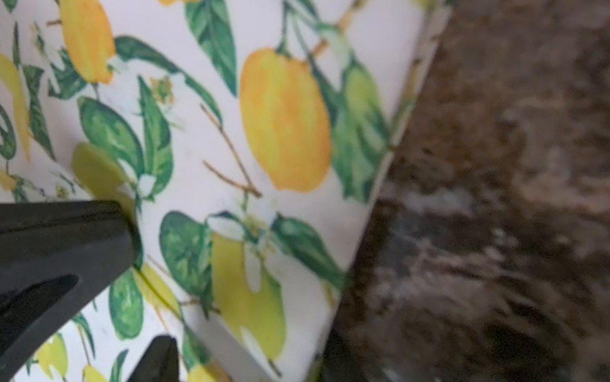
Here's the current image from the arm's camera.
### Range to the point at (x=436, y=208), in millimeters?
About 79 millimeters from the camera.

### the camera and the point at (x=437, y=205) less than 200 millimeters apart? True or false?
True

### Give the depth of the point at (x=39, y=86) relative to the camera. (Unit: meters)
That's 0.106 meters.

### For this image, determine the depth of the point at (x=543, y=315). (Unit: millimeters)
I'd estimate 79 millimeters.

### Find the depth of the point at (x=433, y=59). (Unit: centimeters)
It's roughly 6.9 centimeters from the lens.

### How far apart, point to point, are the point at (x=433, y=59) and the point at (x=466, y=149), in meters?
Approximately 0.015 meters.

